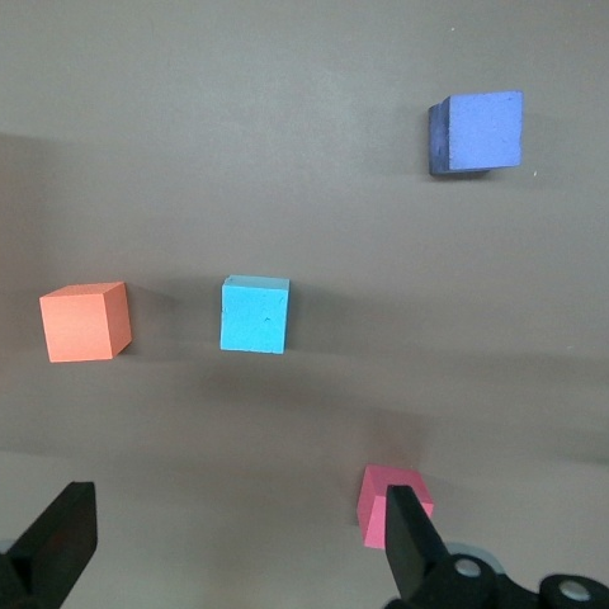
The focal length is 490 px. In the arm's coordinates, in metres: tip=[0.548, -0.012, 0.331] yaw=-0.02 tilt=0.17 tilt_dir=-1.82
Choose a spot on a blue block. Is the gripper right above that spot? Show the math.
Blue block: pixel (475, 127)
Going straight down, the gripper lands at: (274, 301)
Gap right in the picture ≈ 0.166 m
Gap up in the picture ≈ 0.143 m
Picture right, in the arm's axes = (cos(yaw), sin(yaw)) = (cos(-0.02), sin(-0.02)) = (1.000, -0.020)
Picture up, in the arm's axes = (-sin(yaw), cos(yaw)) = (0.020, 1.000)
Move = gap right × picture right + gap up × picture up = 0.166 × (1.000, -0.020) + 0.143 × (0.020, 1.000) = (0.169, 0.140) m
New position = tip + move = (0.548, -0.012) + (0.169, 0.140) = (0.717, 0.128) m
Length of the move = √(0.169² + 0.140²) = 0.219 m
Lined up (within 0.02 m)? 0.219 ≥ 0.02, so no
